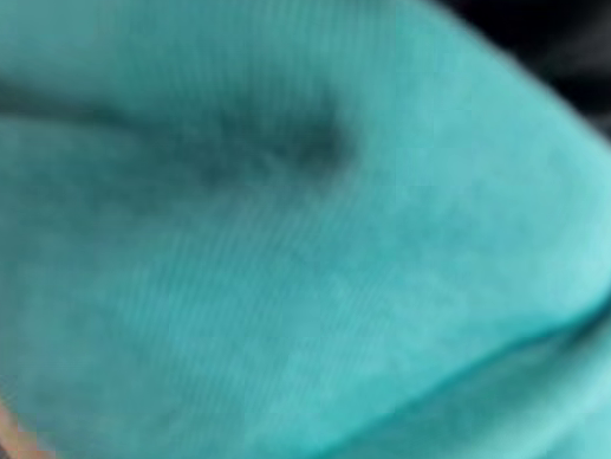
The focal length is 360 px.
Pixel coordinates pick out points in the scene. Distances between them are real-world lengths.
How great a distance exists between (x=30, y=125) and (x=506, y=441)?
3.27 inches

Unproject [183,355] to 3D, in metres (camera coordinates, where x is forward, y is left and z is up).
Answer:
(0.049, 0.017, -0.017)

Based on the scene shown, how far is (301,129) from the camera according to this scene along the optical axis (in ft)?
0.161

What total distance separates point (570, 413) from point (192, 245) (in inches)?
2.60

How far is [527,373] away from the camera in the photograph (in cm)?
5.6

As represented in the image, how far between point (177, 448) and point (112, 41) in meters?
0.055

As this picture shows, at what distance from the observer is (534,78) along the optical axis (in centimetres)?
6.3

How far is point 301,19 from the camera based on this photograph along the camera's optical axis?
0.044 meters

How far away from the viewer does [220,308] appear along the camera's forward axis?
0.049 m

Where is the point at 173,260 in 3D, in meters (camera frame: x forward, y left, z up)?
(0.048, 0.017, -0.004)

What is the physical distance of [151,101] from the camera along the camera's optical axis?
0.164ft

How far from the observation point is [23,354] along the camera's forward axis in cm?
5.2

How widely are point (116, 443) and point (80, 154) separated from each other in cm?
4.2

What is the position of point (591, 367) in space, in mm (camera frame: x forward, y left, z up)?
(56, -48, -23)

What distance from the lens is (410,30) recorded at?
44 mm

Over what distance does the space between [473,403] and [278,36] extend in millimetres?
61

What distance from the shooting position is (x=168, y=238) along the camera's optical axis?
0.048 m
